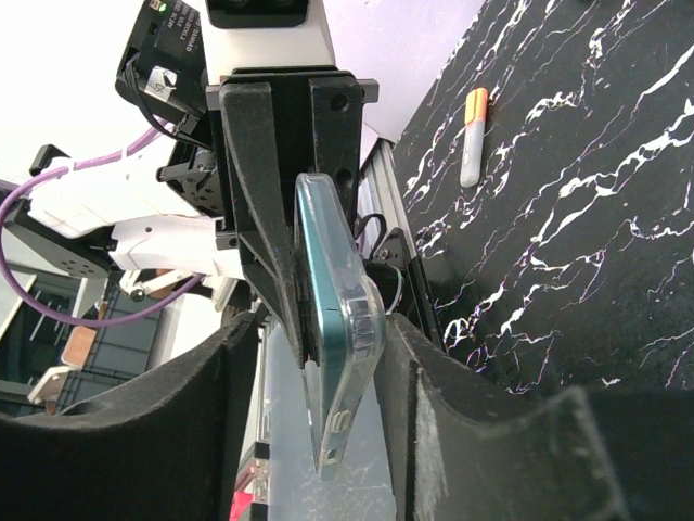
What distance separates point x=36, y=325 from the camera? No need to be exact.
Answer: 275 cm
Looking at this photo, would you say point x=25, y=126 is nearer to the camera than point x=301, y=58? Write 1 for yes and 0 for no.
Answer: 0
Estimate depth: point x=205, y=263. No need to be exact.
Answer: 50 cm
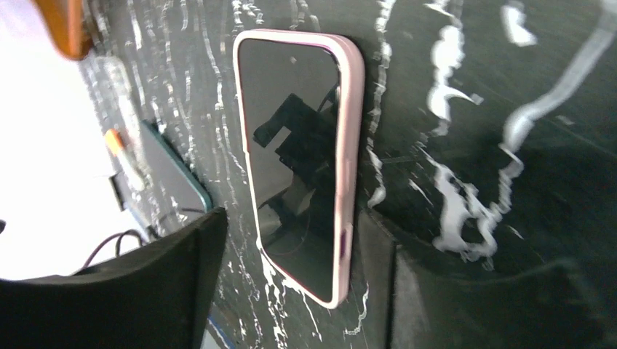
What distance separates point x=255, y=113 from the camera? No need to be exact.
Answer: 17 cm
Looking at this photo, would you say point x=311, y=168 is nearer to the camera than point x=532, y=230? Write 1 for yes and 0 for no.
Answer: 0
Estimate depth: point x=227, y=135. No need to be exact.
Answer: 23 cm
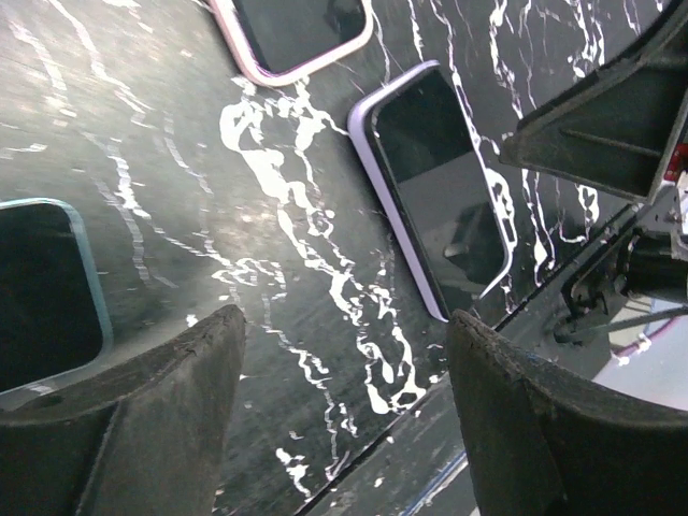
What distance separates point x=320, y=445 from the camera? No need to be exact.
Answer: 27 cm
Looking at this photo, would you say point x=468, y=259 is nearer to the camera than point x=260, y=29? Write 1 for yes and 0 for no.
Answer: 0
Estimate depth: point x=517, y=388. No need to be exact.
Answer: 9 cm
